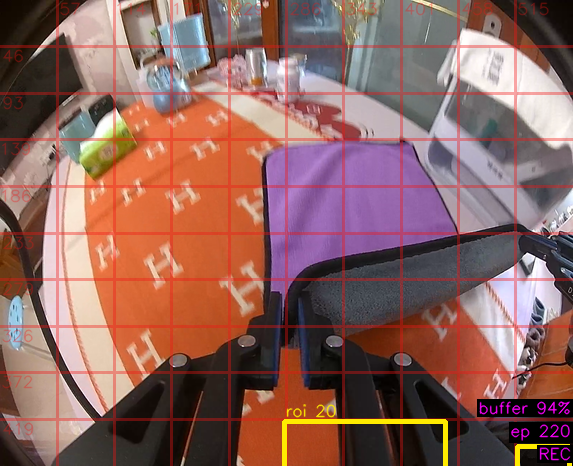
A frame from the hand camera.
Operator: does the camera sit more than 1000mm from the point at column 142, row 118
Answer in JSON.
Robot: {"estimate": false}
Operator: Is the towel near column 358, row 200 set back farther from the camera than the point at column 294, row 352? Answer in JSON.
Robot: {"estimate": true}
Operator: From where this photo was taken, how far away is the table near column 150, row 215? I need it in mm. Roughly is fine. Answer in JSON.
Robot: {"estimate_mm": 284}
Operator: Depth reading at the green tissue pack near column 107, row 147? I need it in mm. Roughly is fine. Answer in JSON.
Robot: {"estimate_mm": 319}
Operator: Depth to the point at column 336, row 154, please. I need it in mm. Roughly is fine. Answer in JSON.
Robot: {"estimate_mm": 323}
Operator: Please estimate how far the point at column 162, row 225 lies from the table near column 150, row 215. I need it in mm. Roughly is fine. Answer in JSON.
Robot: {"estimate_mm": 34}
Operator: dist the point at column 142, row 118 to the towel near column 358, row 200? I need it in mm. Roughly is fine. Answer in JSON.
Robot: {"estimate_mm": 596}
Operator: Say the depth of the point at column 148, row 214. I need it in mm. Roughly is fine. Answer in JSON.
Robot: {"estimate_mm": 284}
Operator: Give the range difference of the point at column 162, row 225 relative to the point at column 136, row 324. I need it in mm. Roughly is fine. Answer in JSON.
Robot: {"estimate_mm": 65}
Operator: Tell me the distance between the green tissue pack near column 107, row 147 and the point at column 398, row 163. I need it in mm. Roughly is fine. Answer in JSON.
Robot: {"estimate_mm": 575}
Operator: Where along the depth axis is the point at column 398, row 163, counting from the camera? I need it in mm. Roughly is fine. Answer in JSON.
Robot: {"estimate_mm": 326}
